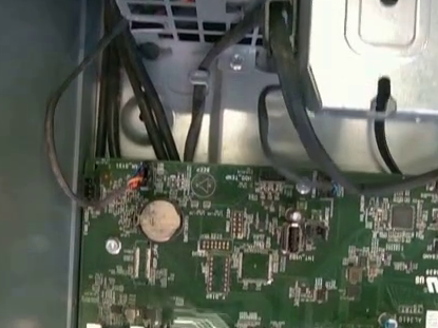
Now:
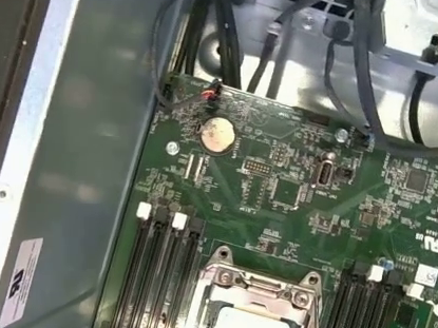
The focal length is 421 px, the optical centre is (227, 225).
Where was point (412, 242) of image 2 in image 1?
[412, 288]
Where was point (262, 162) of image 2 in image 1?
[219, 238]
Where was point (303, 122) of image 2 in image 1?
[256, 181]
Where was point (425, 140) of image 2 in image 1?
[402, 166]
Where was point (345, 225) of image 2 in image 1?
[331, 287]
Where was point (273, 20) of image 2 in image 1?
[197, 67]
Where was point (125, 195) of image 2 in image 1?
[70, 313]
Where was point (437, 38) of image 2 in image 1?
[385, 81]
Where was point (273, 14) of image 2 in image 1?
[196, 59]
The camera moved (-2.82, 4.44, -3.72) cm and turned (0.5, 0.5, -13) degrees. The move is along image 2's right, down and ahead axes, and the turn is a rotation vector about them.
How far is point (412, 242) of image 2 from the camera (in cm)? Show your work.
Same point in image 1: (412, 288)
Lens distortion: small
With the camera's turn undone = (412, 288) rotated by (-0.5, -0.5, 13) degrees = (389, 331)
Parallax in y = 331 - 242 = 89 px
Pixels from centre = 331 - 225 = 106 px
Depth = (focal length * move down - pixels from centre * move ahead) / parallax = (421 * 4.44 - 106 * (-3.72)) / 89 = (1869.24 - (-394.32)) / 89 = 2263.56 / 89 = 25.4 cm
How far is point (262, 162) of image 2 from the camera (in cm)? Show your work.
Same point in image 1: (219, 238)
Lens distortion: small
With the camera's turn undone = (219, 238) rotated by (-0.5, -0.5, 13) degrees = (212, 239)
Parallax in y = 239 - 162 = 77 px
Pixels from centre = 239 - 225 = 14 px
Depth = (focal length * move down - pixels from centre * move ahead) / parallax = (421 * 4.44 - 14 * (-3.72)) / 77 = (1869.24 - (-52.08)) / 77 = 1921.32 / 77 = 25.0 cm
